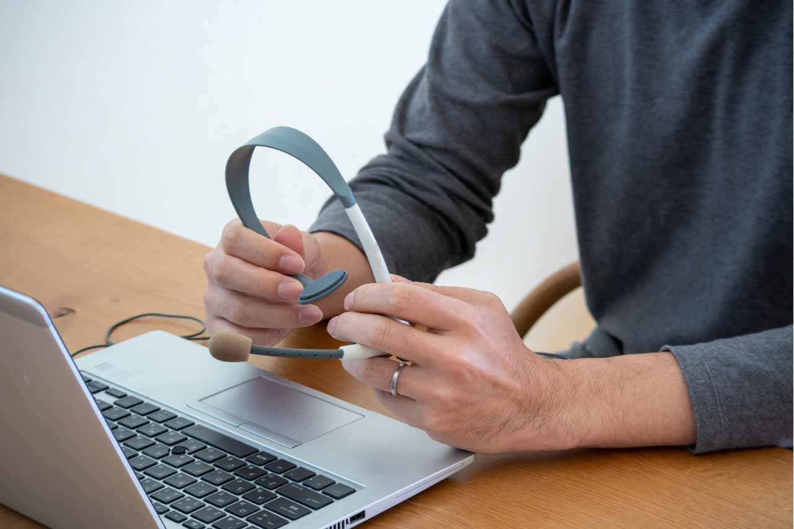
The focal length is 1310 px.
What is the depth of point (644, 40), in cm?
132.3
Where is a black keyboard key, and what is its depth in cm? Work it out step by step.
Pixel: (220, 441)
Endpoints: (185, 428), (255, 453)
Size in the image = sqrt((255 - 185)^2 + (453 - 428)^2) = 74 px
Real size: about 5.4 cm
Distance from the camera = focal length * real size / size in the image = 1310 * 5.4 / 74 = 95.6 cm
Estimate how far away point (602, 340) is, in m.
1.473
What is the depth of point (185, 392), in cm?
104.0
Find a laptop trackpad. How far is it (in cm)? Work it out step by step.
Pixel: (277, 412)
Endpoints: (201, 400), (360, 418)
Size in the image = sqrt((360 - 201)^2 + (418 - 400)^2) = 160 px
Real size: about 12.4 cm
Distance from the camera = focal length * real size / size in the image = 1310 * 12.4 / 160 = 101.5 cm
